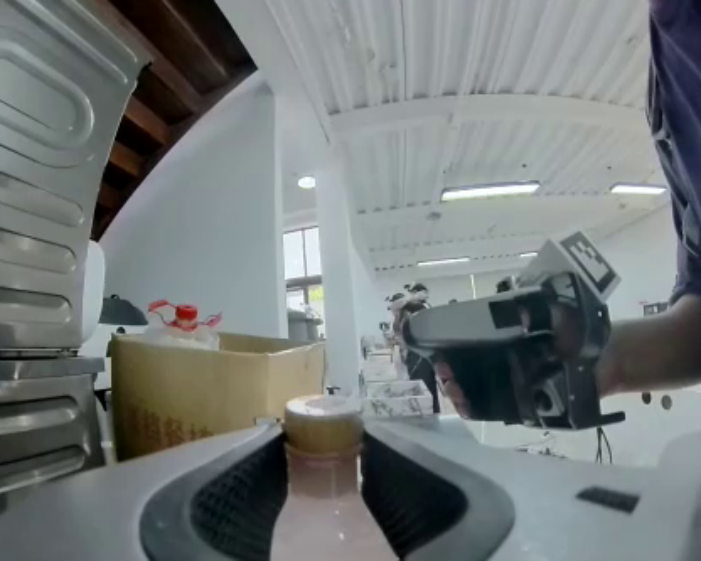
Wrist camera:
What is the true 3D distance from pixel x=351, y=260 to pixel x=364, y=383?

39.0 inches

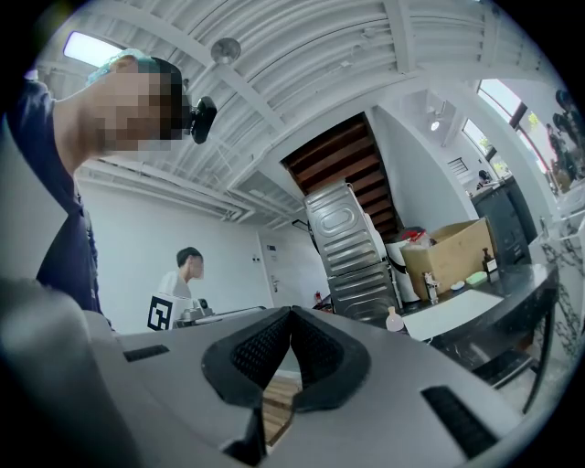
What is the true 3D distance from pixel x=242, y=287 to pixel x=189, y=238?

41.9 inches

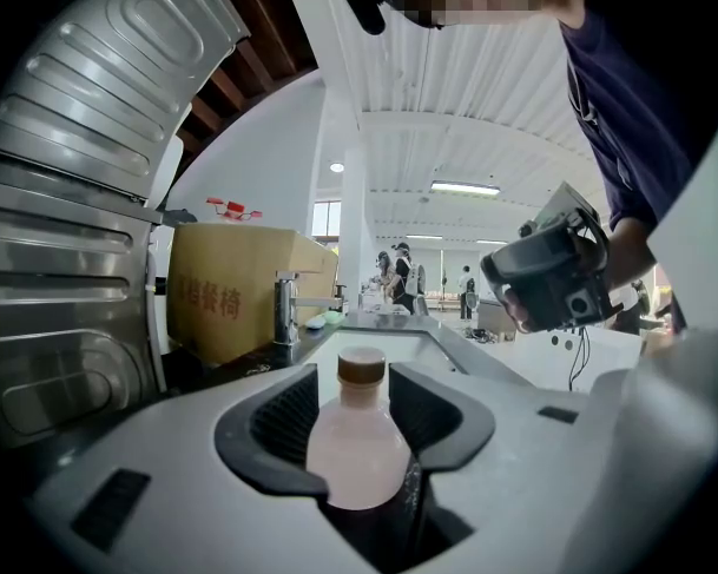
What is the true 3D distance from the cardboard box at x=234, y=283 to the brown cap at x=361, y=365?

19.5 inches

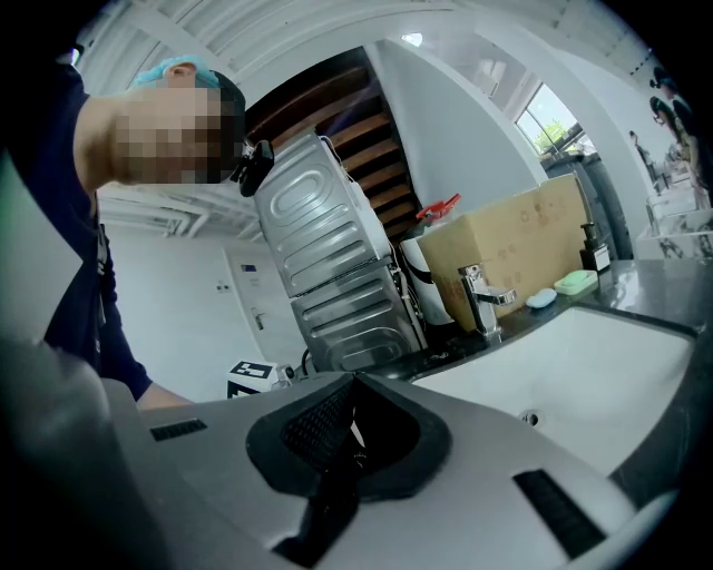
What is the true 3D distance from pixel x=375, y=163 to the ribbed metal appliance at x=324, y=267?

58.3 inches

